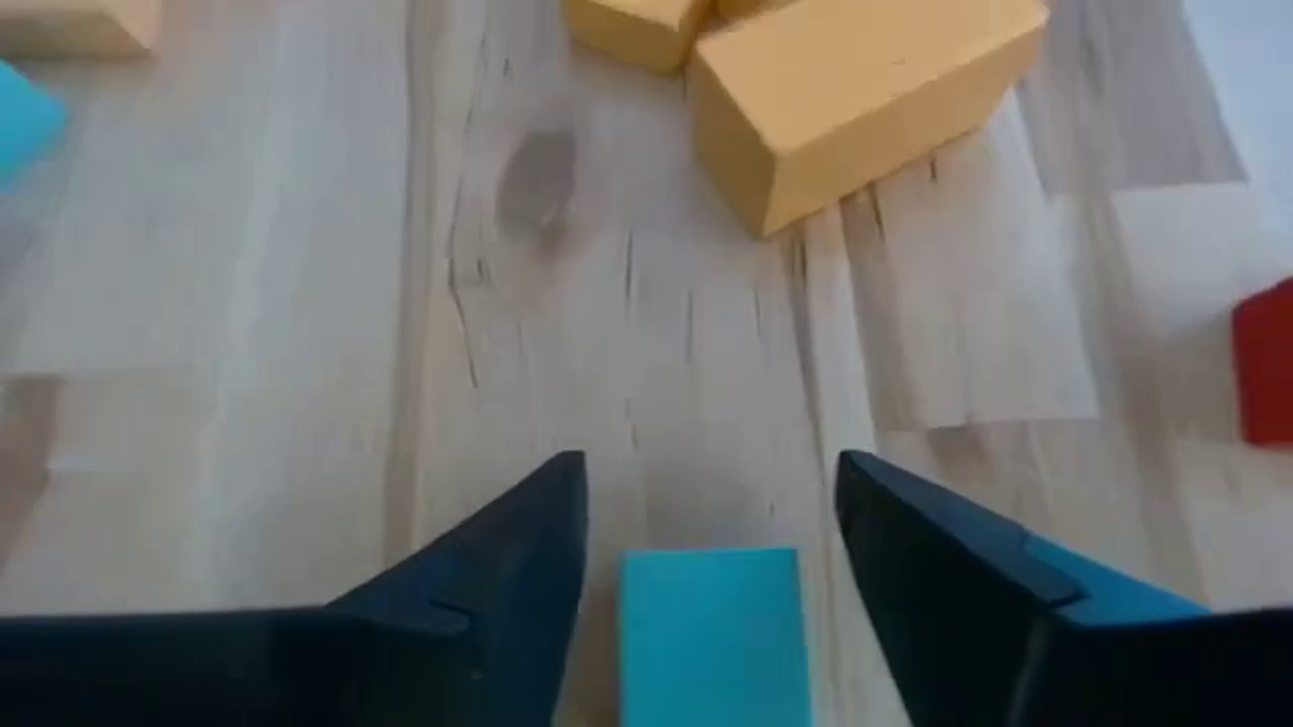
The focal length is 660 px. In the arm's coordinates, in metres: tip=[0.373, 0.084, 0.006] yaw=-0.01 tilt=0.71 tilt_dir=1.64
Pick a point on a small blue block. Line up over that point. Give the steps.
Small blue block: at (706, 637)
Where the gripper would land: (724, 492)
Offset right in the picture ≈ -0.004 m
Offset up in the picture ≈ -0.024 m
Picture right, in the arm's axes = (cos(yaw), sin(yaw)) = (cos(-0.01), sin(-0.01)) = (1.000, -0.010)
Picture up, in the arm's axes = (-sin(yaw), cos(yaw)) = (0.010, 1.000)
Move = offset right × picture right + offset up × picture up = -0.004 × (1.000, -0.010) + (-0.024) × (0.010, 1.000) = (-0.004, -0.024) m
Goal = tip + move = (0.373, 0.084) + (-0.004, -0.024) = (0.369, 0.060) m
Length of the move = √((-0.004)² + (-0.024)²) = 0.024 m
Lined up before the move (within 0.02 m)? 0.024 ≥ 0.02, so no
